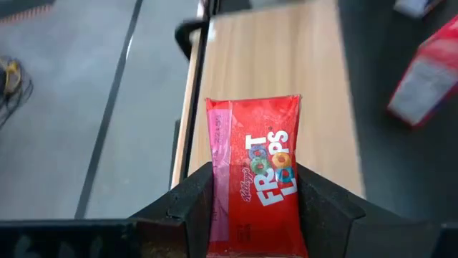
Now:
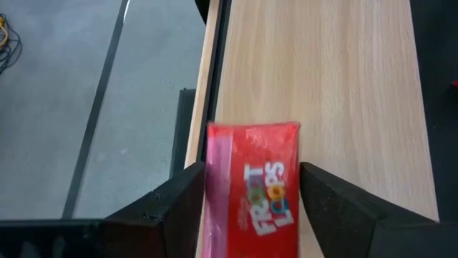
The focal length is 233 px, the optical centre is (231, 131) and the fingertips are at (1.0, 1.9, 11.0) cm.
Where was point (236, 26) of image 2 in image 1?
[210, 63]
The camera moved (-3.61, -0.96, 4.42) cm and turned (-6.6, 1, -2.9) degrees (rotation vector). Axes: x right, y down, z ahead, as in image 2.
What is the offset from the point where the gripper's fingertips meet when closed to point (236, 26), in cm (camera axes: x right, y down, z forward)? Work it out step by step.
Match in image 1: (210, 63)
Lens distortion: small
With the camera's turn undone = (210, 63) rotated by (6.6, -1, 2.9) degrees = (209, 31)
Disparity in x = 209 - 236 = -27 px
Pixels from centre = 209 - 231 = -22 px
Depth = (focal length · move right - pixels from centre · move ahead) / disparity = (233 · (-3.61) - (-22) · 4.42) / (-27) = (-841.13 - (-97.24)) / (-27) = -743.89 / (-27) = 27.6 cm
Right of the camera = (x - centre x) · depth / focal length = (236 - 231) · 27.6 / 233 = 0.6 cm
Down from the camera = (y - centre y) · depth / focal length = (26 - 131) · 27.6 / 233 = -12.4 cm
From the fingertips = (right, down, depth) - fingertips = (0.6, -12.4, 27.6) - (1.0, 1.9, 11.0) = (-0.4, -14.3, 16.6) cm
Is that point where the fingertips would close? no
